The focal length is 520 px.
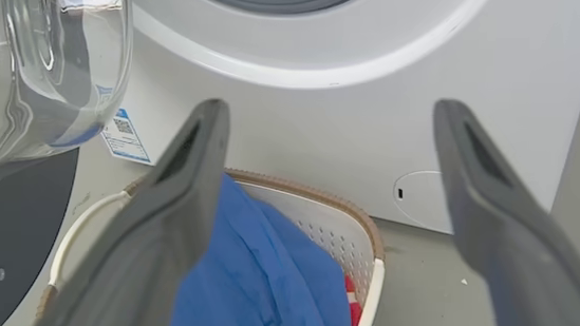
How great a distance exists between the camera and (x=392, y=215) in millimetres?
651

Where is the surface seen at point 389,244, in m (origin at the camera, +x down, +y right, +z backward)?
(0.101, 0.125, -0.679)

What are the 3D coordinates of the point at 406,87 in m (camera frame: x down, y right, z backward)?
(-0.073, 0.110, -0.488)

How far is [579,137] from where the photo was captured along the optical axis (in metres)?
0.753

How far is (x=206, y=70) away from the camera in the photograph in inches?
22.85

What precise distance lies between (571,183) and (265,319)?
45.5cm

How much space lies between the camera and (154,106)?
0.670 metres

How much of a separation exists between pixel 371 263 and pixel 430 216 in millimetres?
146

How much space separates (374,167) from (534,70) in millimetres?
221

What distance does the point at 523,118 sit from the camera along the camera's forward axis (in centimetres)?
46.6

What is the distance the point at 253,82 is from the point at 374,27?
15.5cm

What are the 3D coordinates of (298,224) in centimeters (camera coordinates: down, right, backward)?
(6.5, 0.9, -59.3)

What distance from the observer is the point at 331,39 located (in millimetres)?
503

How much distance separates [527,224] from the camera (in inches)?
3.03

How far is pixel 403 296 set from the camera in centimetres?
63.4

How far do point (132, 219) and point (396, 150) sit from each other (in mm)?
496

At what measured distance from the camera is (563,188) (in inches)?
27.59

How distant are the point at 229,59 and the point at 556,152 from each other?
13.65 inches
